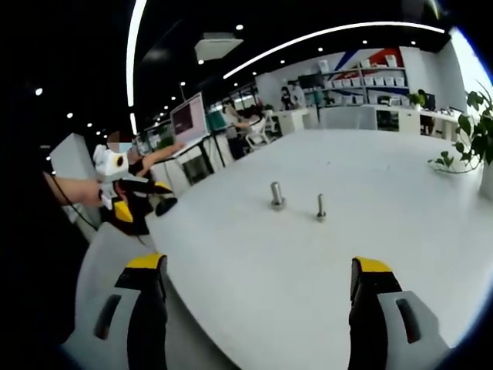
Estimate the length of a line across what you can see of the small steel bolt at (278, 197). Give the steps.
Actual size ≈ 6.4 cm
Edge pixels: (278, 183), (278, 210)
Size in the image = 210 - 183 = 27 px
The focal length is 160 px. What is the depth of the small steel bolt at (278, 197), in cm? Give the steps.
Depth = focal length · actual size / size in the image = 160 · 6.4 / 27 = 37.9 cm
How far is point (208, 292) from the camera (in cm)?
22.7
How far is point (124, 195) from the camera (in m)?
0.298
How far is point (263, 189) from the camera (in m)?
0.501
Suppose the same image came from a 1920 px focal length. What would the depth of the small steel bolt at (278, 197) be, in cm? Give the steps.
Depth = focal length · actual size / size in the image = 1920 · 6.4 / 27 = 455.1 cm
